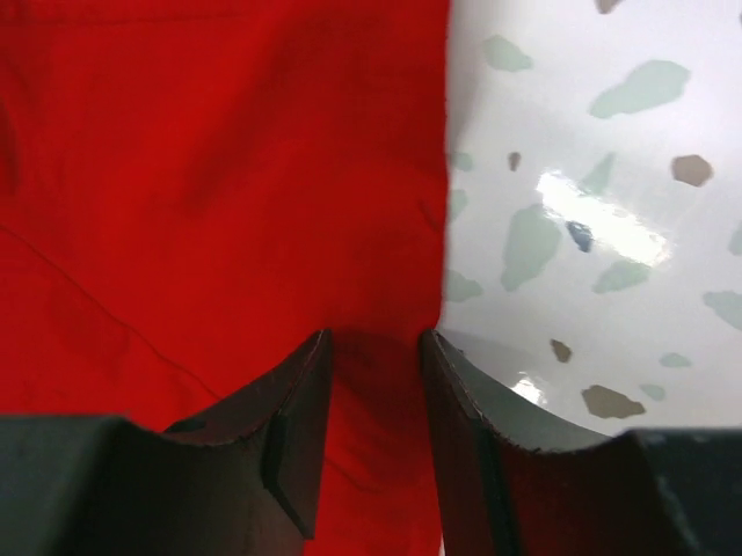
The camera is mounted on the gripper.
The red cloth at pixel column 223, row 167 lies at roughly 147 mm from the camera.
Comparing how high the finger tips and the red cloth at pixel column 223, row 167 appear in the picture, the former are lower.
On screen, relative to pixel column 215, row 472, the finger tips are higher.
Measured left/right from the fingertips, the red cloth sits 49 mm to the left.
